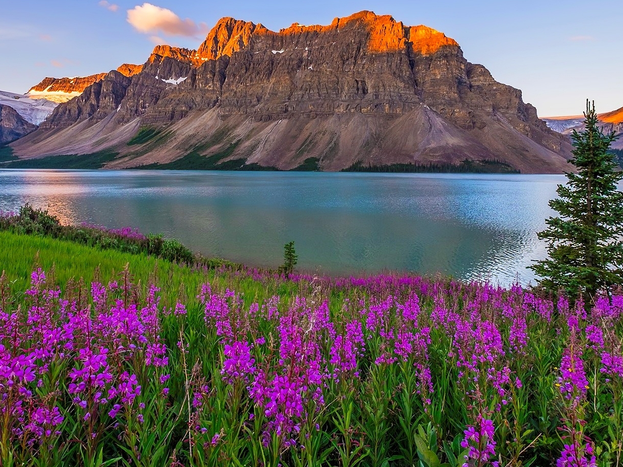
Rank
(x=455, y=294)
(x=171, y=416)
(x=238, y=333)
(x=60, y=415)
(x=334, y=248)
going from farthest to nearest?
(x=334, y=248) > (x=455, y=294) > (x=238, y=333) > (x=171, y=416) > (x=60, y=415)

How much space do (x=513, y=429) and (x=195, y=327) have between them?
420cm

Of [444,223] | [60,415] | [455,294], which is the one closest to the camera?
[60,415]

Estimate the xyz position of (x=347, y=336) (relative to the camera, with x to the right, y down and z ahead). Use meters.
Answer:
(0.40, 1.20, 4.84)

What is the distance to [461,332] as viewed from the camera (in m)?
5.38

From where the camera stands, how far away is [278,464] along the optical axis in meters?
2.85

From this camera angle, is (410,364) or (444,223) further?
(444,223)

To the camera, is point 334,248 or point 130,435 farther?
point 334,248

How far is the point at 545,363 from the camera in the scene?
5.33 metres

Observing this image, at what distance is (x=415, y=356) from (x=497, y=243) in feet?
121

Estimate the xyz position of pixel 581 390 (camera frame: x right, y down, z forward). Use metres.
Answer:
(2.16, 1.26, 3.46)

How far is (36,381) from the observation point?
10.9 ft

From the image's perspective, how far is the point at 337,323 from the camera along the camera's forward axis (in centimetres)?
662

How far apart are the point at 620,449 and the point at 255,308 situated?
15.1ft

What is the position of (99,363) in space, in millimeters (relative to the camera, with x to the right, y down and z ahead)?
(-1382, 844, 2604)

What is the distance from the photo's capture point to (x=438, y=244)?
125ft

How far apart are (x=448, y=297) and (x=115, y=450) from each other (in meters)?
12.1

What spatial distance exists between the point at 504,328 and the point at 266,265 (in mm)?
22415

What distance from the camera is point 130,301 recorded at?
5136 mm

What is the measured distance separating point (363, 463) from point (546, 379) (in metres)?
2.30

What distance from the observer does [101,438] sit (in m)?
3.07

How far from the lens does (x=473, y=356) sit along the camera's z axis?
4.21m

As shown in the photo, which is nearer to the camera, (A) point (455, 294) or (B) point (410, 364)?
(B) point (410, 364)
